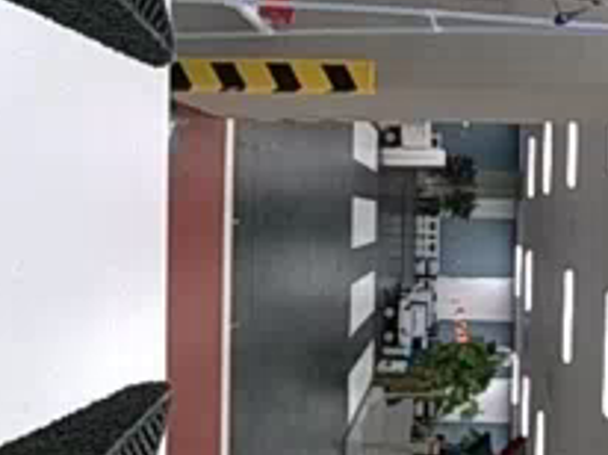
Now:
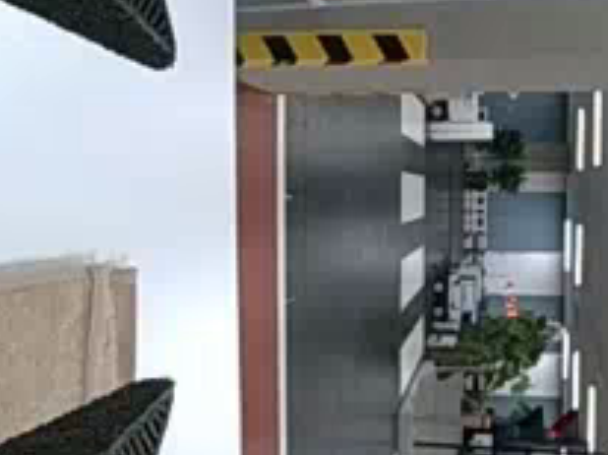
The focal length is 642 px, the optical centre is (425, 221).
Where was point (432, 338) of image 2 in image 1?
[382, 363]
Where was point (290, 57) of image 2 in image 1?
[239, 83]
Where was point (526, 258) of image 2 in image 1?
[478, 284]
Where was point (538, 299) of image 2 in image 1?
[489, 325]
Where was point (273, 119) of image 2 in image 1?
[221, 143]
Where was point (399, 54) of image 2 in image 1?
[347, 84]
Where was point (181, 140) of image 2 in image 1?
[111, 176]
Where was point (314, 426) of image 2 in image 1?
[257, 454]
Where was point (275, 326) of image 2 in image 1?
[219, 352]
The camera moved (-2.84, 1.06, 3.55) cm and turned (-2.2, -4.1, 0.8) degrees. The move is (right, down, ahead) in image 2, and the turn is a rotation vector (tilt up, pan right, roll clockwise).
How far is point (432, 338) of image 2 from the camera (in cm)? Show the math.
In image 1: (382, 363)
Lens distortion: small
Without the rotation = (382, 363) rotated by (2.2, 4.1, -0.8) degrees = (430, 337)
Parallax in x = 430 − 432 = -2 px, too small to triangulate
Depth by eye ≈ 936.6 cm
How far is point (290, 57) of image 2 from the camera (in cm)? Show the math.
In image 1: (239, 83)
Lens distortion: small
Without the rotation = (239, 83) rotated by (2.2, 4.1, -0.8) degrees = (284, 62)
Parallax in x = 284 − 290 = -6 px, too small to triangulate
Depth by eye ≈ 214.8 cm
